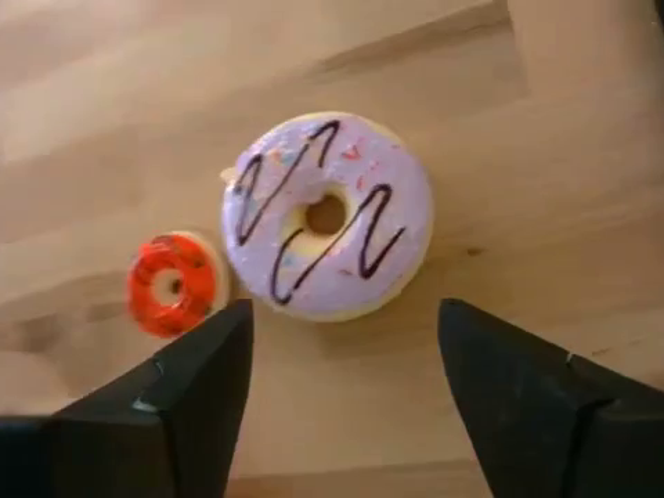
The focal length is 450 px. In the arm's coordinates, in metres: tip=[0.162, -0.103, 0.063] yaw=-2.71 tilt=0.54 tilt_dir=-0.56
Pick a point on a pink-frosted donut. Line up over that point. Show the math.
Pink-frosted donut: pixel (325, 277)
Where the gripper would land: (398, 310)
Offset right in the picture ≈ -0.021 m
Offset up in the picture ≈ 0.013 m
Picture right, in the arm's axes = (cos(yaw), sin(yaw)) = (cos(-2.71), sin(-2.71)) = (-0.908, -0.418)
Picture up, in the arm's axes = (-sin(yaw), cos(yaw)) = (0.418, -0.908)
Move = offset right · picture right + offset up · picture up = -0.021 · (-0.908, -0.418) + 0.013 · (0.418, -0.908) = (0.025, -0.003) m
Target = tip + move = (0.162, -0.103) + (0.025, -0.003) = (0.187, -0.106) m
Length of the move = √(0.025² + (-0.003)²) = 0.025 m
Lined up to begin with (within 0.02 m)? 0.025 ≥ 0.02, so no
